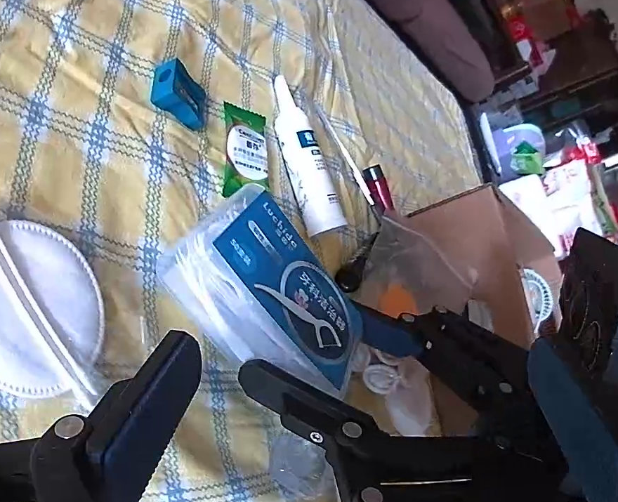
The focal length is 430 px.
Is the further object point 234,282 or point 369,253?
point 369,253

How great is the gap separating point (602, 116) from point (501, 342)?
338.6 centimetres

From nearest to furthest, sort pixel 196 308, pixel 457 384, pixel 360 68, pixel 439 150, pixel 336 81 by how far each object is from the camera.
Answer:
pixel 196 308 → pixel 457 384 → pixel 336 81 → pixel 360 68 → pixel 439 150

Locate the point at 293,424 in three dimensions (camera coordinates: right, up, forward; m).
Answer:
(-0.007, -0.063, 0.150)

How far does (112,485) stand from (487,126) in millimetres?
867

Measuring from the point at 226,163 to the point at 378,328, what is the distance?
0.367 feet

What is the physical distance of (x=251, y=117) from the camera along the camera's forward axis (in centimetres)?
23.6

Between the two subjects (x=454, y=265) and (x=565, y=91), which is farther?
(x=565, y=91)

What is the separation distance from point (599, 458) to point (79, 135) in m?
0.192

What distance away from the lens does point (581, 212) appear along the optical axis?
28.47 inches

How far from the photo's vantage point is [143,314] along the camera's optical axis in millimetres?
155

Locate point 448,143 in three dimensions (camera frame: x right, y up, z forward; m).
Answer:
(0.198, 0.154, 0.585)

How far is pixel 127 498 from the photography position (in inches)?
2.93

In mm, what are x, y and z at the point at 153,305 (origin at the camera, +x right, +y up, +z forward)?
(-61, -22, 161)

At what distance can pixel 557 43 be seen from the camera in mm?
2135

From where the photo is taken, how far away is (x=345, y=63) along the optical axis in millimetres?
377

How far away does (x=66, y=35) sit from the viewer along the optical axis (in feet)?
0.491

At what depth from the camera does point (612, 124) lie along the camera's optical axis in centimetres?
264.1

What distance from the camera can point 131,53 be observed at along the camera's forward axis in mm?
179

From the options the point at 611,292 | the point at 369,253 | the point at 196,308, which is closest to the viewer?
the point at 611,292

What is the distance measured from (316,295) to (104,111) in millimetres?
121

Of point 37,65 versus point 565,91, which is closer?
point 37,65

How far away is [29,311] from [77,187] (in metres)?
0.054
